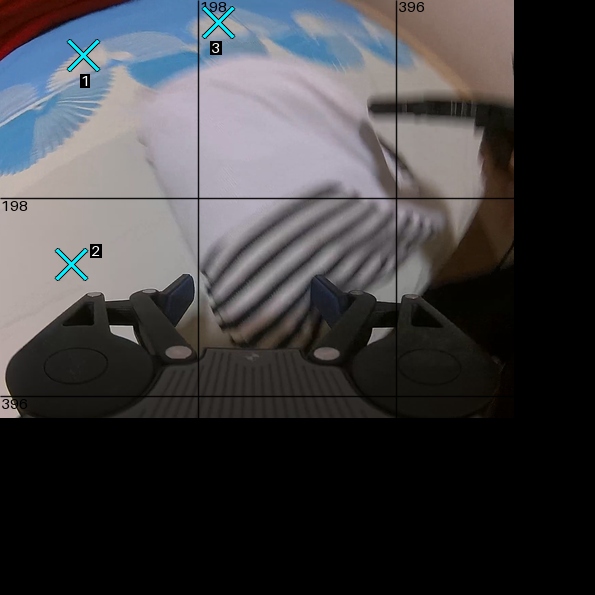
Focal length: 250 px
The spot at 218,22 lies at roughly 0.45 m from the camera.
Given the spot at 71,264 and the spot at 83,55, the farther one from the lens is the spot at 83,55.
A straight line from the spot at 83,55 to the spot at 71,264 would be 0.43 m long.
